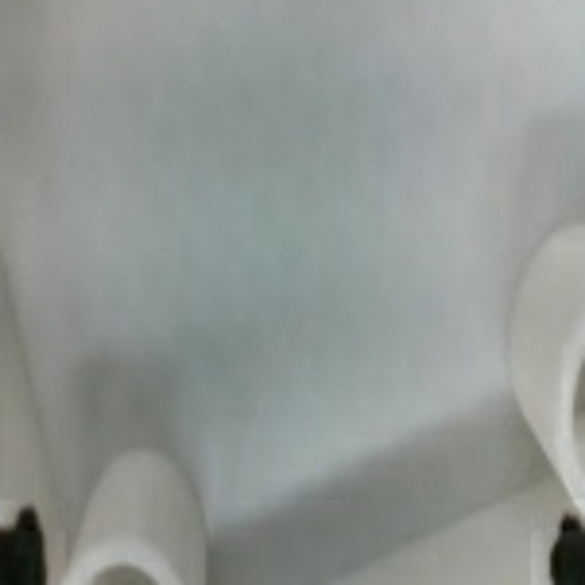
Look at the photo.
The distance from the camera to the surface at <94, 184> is 15 centimeters.
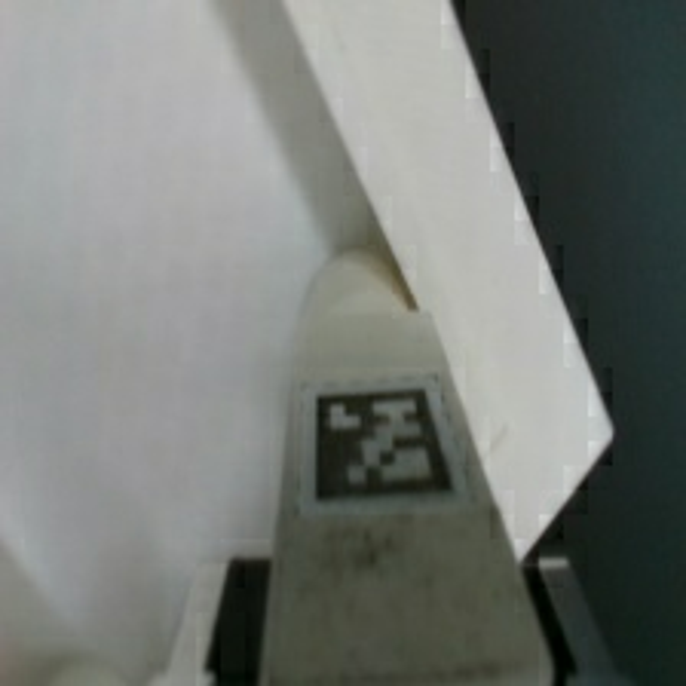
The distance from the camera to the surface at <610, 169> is 14 centimeters.
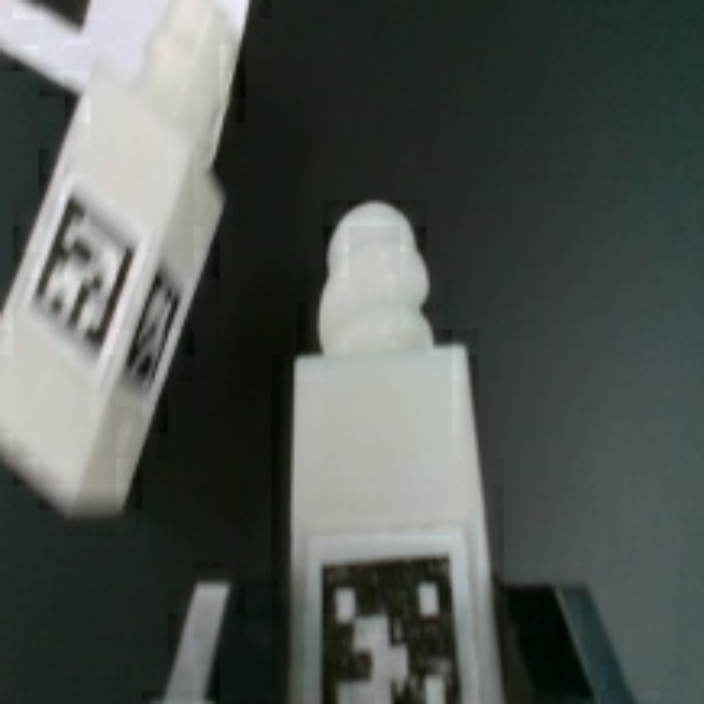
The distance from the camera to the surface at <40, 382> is 13 centimeters.
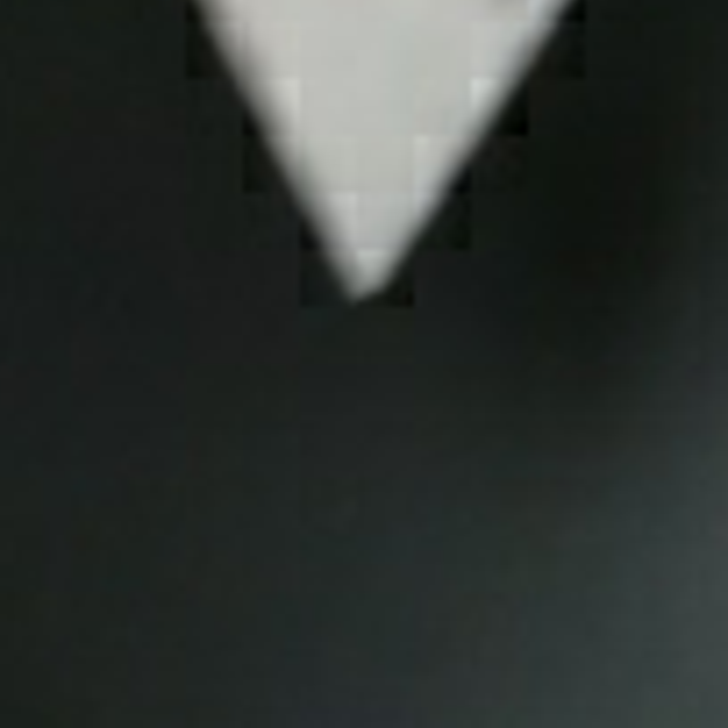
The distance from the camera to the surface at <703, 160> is 13 centimeters.
